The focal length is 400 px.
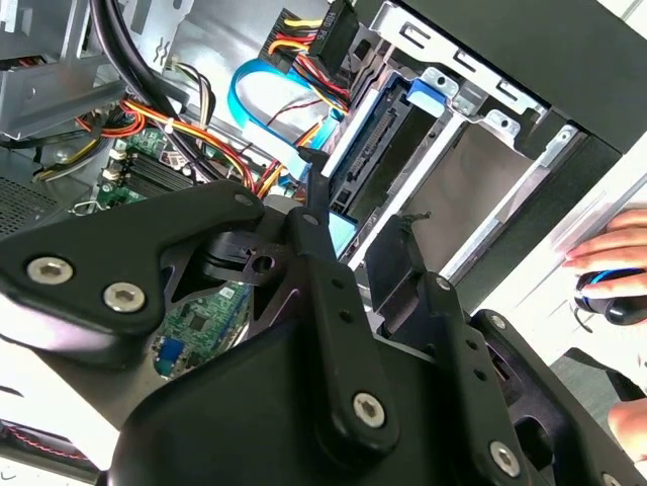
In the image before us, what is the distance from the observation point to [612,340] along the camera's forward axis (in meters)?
0.449

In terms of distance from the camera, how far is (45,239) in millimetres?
68

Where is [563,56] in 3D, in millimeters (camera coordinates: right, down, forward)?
(93, -71, 152)

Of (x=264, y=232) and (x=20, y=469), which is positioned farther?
(x=20, y=469)

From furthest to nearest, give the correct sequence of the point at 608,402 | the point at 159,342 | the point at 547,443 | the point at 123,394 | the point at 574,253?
1. the point at 608,402
2. the point at 159,342
3. the point at 574,253
4. the point at 547,443
5. the point at 123,394

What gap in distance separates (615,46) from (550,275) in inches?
12.04

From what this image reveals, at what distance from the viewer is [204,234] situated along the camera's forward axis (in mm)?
93

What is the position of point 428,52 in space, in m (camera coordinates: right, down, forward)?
(0.042, -0.075, 0.158)

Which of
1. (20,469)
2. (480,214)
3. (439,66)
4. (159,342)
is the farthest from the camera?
(159,342)

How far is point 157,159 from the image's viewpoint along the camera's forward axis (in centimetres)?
34.1

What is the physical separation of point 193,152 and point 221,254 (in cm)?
18.9

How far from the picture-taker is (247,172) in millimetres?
277

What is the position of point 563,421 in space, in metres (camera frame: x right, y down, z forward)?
(0.055, 0.041, 0.090)

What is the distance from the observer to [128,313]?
63mm

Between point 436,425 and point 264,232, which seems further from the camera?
point 264,232

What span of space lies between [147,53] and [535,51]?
231mm

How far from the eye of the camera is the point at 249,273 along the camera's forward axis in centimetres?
10.9

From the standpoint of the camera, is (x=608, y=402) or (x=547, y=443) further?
(x=608, y=402)

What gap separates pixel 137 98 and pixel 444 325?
0.749 feet

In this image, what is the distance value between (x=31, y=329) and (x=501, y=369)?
108 millimetres

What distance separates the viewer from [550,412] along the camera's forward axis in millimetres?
94

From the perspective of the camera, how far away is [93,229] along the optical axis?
0.075 meters
